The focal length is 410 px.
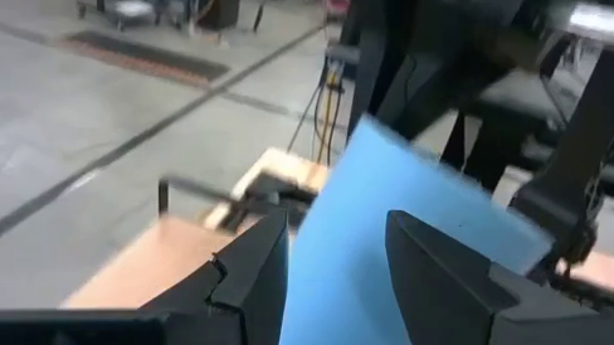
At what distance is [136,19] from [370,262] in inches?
167.23

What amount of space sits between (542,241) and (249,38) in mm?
4094

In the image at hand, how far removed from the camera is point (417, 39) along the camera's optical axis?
0.151 m

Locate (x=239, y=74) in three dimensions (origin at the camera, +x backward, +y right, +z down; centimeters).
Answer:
(-312.3, -52.2, -75.7)

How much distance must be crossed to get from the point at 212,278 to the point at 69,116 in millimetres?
2516

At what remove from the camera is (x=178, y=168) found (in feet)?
6.535

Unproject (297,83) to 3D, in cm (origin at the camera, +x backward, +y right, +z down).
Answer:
(-320.1, -7.6, -70.3)

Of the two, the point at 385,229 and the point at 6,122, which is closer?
the point at 385,229

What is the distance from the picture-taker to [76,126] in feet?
6.994

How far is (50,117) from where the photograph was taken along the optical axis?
2157mm

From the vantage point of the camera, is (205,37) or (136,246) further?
(205,37)

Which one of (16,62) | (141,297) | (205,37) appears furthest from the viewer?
(205,37)

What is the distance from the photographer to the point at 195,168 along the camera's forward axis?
79.45 inches

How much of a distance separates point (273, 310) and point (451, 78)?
112 mm

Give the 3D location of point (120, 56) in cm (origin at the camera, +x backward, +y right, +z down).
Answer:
(-299.5, -140.5, -87.5)

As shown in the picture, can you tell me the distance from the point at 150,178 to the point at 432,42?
6.260 feet

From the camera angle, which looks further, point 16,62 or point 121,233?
point 16,62

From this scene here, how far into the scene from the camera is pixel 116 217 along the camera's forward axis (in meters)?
1.646

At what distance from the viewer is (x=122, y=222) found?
1.627m

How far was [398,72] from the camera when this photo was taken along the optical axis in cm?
16.3

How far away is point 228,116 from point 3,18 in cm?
227.4

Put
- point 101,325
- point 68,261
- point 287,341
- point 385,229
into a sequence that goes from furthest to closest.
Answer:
1. point 68,261
2. point 287,341
3. point 385,229
4. point 101,325

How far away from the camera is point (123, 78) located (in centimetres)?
270.6
